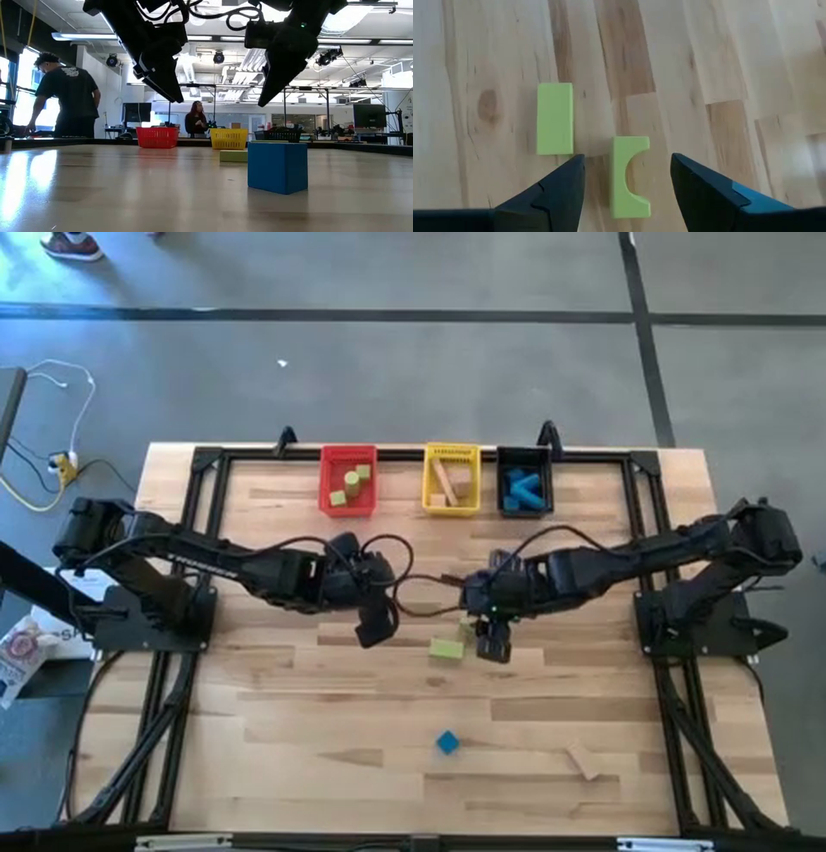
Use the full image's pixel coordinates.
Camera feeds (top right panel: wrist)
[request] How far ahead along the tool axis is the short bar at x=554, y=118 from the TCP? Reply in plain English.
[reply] Looking down the gripper's axis, the fingertips are behind the short bar at x=554, y=118 by 8.1 centimeters.
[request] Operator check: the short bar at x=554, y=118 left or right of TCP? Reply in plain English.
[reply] The short bar at x=554, y=118 lies to the gripper's left.
